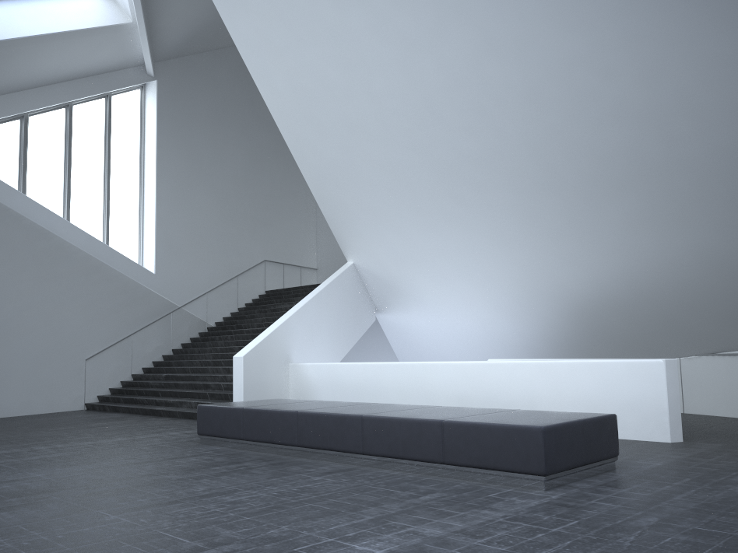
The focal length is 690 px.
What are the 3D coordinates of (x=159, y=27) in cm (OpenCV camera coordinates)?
(-574, -682, 1895)

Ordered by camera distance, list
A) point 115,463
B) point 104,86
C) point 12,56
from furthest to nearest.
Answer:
point 104,86 → point 12,56 → point 115,463

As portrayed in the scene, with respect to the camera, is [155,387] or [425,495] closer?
[425,495]

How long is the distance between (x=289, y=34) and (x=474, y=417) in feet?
27.5

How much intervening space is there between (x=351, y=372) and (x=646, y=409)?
5794 millimetres

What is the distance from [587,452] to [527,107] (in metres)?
5.75

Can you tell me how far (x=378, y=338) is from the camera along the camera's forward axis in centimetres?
2500

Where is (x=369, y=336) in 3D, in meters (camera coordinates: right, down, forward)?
(0.02, 2.20, 25.34)

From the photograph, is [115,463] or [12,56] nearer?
[115,463]

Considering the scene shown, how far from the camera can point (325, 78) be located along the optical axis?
1300 cm

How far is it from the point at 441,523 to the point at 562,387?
558 cm

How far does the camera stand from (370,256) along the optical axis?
17664 mm

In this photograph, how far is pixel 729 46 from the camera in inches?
312

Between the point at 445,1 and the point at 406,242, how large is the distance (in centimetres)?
689

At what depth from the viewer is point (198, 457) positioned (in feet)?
28.6

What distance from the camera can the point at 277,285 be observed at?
2529 centimetres

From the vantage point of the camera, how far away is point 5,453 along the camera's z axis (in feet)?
31.6

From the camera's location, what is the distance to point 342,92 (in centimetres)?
1301

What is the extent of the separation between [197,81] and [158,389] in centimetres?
1051

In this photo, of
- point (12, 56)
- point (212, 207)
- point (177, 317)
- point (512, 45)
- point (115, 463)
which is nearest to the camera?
point (115, 463)

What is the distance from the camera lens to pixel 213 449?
31.2 feet

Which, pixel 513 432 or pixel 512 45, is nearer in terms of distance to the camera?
pixel 513 432

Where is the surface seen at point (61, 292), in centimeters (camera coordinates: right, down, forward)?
(-770, 41, 1738)
